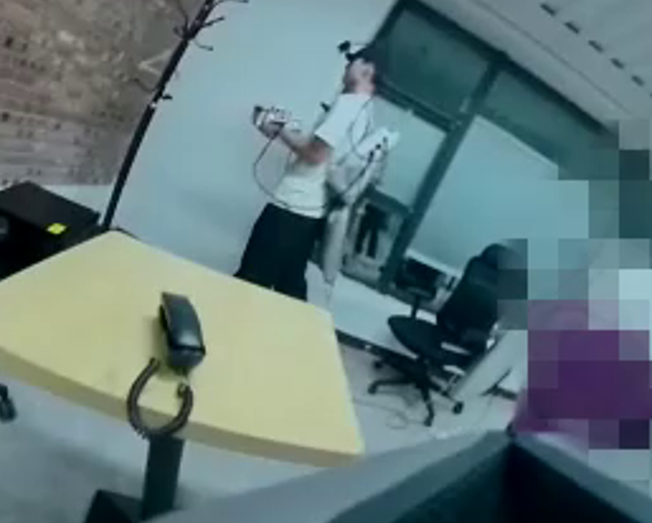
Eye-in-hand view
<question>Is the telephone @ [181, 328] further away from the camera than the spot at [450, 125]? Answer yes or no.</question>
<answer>No</answer>
